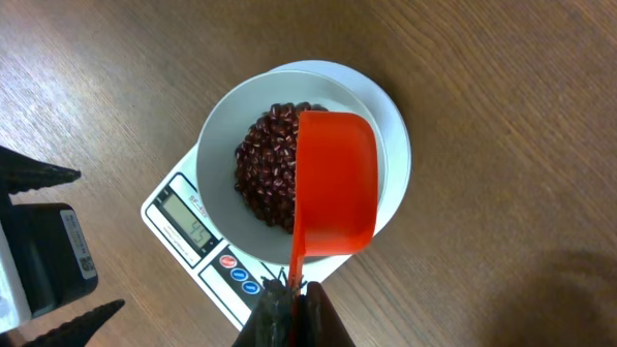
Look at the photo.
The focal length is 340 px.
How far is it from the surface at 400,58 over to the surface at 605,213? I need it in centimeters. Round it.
20
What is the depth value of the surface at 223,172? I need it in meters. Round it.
0.24
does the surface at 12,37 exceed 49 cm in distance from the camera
No
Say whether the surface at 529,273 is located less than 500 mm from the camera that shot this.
Yes
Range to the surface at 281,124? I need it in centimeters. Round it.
24
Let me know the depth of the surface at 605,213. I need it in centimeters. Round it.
26
